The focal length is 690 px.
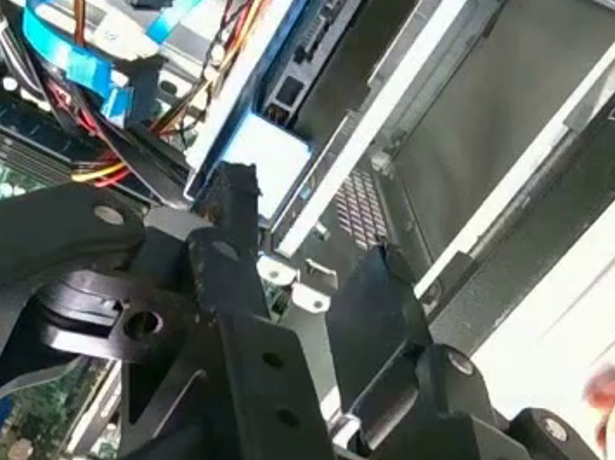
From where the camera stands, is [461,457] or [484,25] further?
[484,25]

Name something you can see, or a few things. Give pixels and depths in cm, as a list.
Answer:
- cage (317, 21): 19.2 cm

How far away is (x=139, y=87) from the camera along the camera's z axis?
0.163 meters

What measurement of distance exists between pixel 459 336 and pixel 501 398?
26.6 cm

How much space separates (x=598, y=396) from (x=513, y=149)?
0.799 ft

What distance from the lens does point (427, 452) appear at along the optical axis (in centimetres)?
10.2

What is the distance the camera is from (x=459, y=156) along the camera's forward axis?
29.3 cm

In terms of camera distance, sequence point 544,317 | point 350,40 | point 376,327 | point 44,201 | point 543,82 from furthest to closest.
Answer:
point 544,317, point 543,82, point 350,40, point 376,327, point 44,201

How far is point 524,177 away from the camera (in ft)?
0.639

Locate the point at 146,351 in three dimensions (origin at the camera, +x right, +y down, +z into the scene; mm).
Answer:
(-25, 19, 105)

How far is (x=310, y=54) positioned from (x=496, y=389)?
31.9 cm

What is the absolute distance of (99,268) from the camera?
9.8 cm

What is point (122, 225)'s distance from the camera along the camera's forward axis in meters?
0.105

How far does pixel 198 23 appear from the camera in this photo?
0.330 m

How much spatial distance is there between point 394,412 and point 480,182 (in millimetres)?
161

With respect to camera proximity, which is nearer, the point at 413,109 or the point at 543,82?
the point at 543,82

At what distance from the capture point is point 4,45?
25.8 cm

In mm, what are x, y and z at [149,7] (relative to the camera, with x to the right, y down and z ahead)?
(-37, -52, 163)
